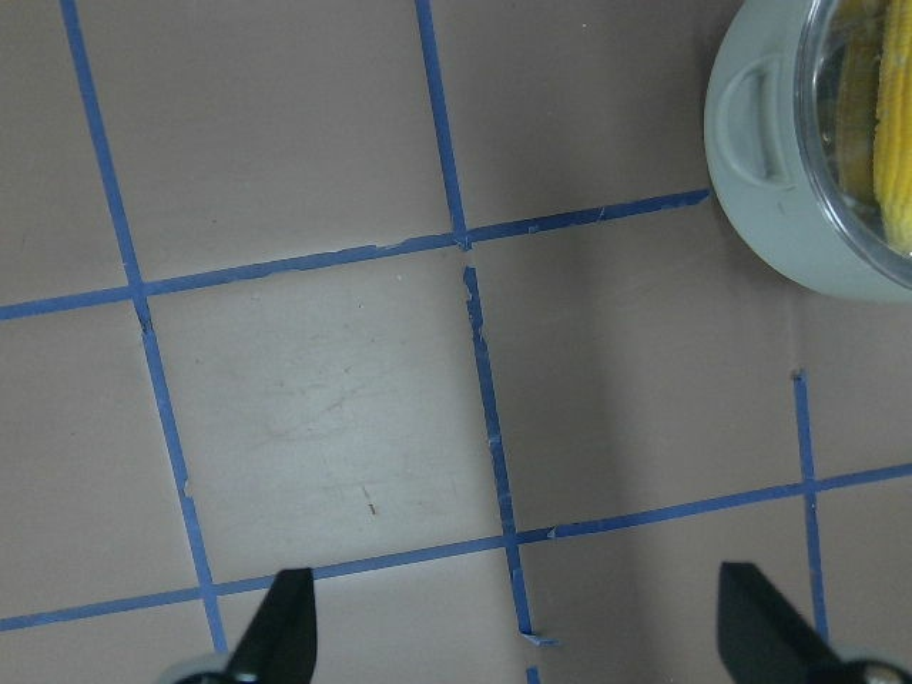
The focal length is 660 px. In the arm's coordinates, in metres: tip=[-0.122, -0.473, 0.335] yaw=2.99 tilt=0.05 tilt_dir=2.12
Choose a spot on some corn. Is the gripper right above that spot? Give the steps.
Corn: at (888, 164)
Where the gripper would land: (461, 355)
Gap right in the image ≈ 0.262 m
Gap up in the image ≈ 0.130 m
Image right, in the arm's axes = (cos(yaw), sin(yaw)) = (cos(2.99), sin(2.99)) = (-0.989, 0.151)
Image up, in the arm's axes = (-sin(yaw), cos(yaw)) = (-0.151, -0.989)
Move = gap right × image right + gap up × image up = 0.262 × (-0.989, 0.151) + 0.130 × (-0.151, -0.989) = (-0.279, -0.089) m
Target = tip + move = (-0.122, -0.473) + (-0.279, -0.089) = (-0.401, -0.562) m
Length of the move = √((-0.279)² + (-0.089)²) = 0.293 m
Lined up (within 0.02 m)? 0.293 ≥ 0.02, so no
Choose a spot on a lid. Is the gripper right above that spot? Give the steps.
Lid: at (850, 114)
Where the gripper would land: (461, 355)
Gap right in the image ≈ 0.240 m
Gap up in the image ≈ 0.161 m
Image right, in the arm's axes = (cos(yaw), sin(yaw)) = (cos(2.99), sin(2.99)) = (-0.989, 0.151)
Image up, in the arm's axes = (-sin(yaw), cos(yaw)) = (-0.151, -0.989)
Move = gap right × image right + gap up × image up = 0.240 × (-0.989, 0.151) + 0.161 × (-0.151, -0.989) = (-0.262, -0.123) m
Target = tip + move = (-0.122, -0.473) + (-0.262, -0.123) = (-0.384, -0.596) m
Length of the move = √((-0.262)² + (-0.123)²) = 0.289 m
Lined up (within 0.02 m)? 0.289 ≥ 0.02, so no
